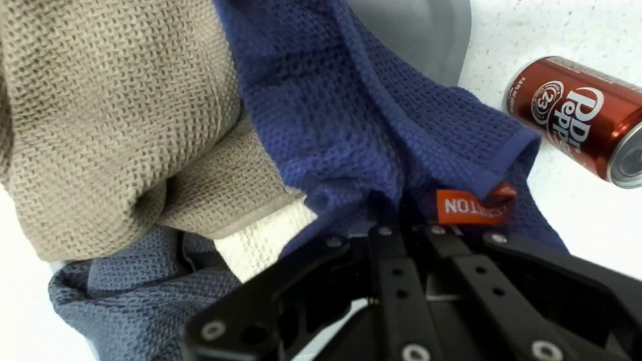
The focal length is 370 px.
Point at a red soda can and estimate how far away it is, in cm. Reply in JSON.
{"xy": [569, 101], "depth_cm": 23.6}
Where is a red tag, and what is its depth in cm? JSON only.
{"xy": [462, 209], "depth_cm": 13.1}
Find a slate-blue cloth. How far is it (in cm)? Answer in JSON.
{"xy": [366, 129], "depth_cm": 14.0}
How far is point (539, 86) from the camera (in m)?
0.258
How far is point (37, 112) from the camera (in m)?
0.208
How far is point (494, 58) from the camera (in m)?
0.268
